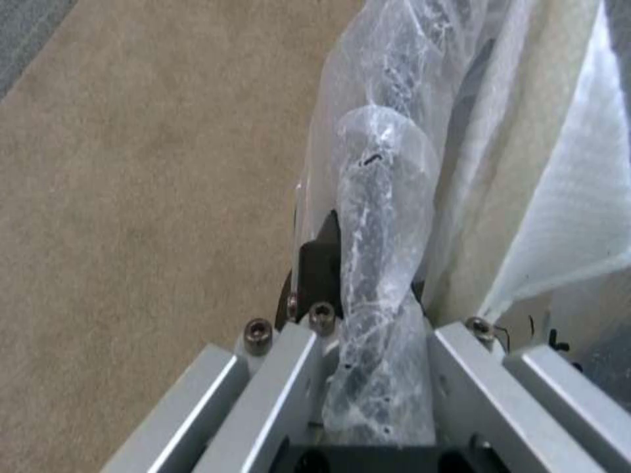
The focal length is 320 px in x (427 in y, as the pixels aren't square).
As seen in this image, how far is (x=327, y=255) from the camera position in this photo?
109 millimetres

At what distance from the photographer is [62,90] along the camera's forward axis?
53.1 cm

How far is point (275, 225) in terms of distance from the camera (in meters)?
0.477

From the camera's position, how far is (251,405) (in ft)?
0.226

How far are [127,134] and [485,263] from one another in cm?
55.3

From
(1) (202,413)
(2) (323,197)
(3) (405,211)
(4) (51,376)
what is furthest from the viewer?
(4) (51,376)

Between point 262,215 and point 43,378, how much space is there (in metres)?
0.303

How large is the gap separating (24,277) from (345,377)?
50.2 cm

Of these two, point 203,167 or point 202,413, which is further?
point 203,167

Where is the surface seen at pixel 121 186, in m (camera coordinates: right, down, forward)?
(-0.293, -0.056, 0.471)

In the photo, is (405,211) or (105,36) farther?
(105,36)

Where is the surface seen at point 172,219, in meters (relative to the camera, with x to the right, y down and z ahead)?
(-0.209, -0.019, 0.459)

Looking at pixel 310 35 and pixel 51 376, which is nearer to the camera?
pixel 51 376

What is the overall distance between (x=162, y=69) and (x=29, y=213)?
275 millimetres

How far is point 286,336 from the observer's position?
0.087 meters

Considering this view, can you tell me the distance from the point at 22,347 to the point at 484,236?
1.625ft

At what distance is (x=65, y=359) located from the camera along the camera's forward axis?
371mm

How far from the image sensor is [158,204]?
1.529 feet

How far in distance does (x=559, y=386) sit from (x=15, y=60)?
31.31 inches

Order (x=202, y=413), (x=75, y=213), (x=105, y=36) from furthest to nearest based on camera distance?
(x=105, y=36), (x=75, y=213), (x=202, y=413)

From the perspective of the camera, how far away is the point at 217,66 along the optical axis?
592mm

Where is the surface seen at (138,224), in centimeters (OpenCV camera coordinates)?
(-25.5, -1.4, 45.0)

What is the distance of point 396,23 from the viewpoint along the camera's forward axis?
4.17 inches
